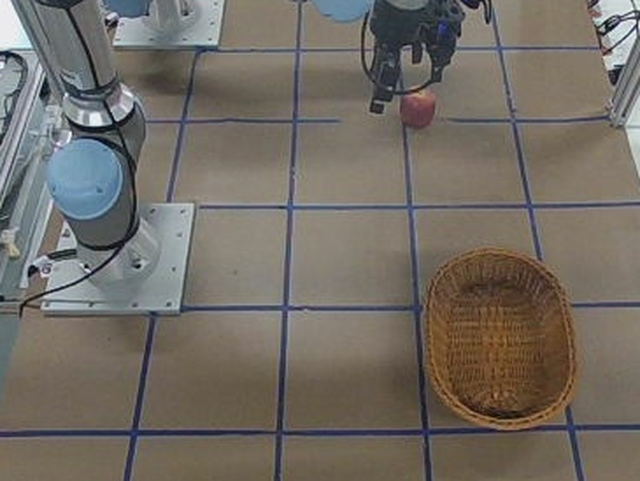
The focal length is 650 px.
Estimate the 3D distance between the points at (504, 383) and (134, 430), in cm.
61.9
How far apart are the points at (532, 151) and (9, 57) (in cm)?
216.9
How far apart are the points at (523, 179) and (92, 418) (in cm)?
94.7
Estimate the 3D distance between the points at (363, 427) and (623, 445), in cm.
42.0
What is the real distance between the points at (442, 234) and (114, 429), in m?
0.70
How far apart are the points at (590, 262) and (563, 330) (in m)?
0.22
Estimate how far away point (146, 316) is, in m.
1.17
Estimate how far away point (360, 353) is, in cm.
113.4
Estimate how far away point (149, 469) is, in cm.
103.2
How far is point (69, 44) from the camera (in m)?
0.95
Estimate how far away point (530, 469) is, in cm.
102.8
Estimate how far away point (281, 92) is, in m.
1.46
